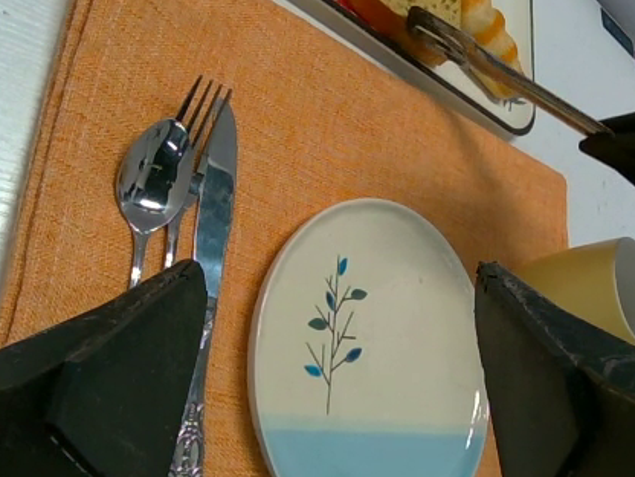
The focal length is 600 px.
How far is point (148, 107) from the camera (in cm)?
29.9
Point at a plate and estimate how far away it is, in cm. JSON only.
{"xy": [368, 393], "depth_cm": 36.0}
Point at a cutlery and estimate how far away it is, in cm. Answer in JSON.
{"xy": [154, 171], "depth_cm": 28.0}
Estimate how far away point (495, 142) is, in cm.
51.7
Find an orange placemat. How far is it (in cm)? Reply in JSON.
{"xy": [335, 132], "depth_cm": 39.1}
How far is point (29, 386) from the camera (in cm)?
7.2
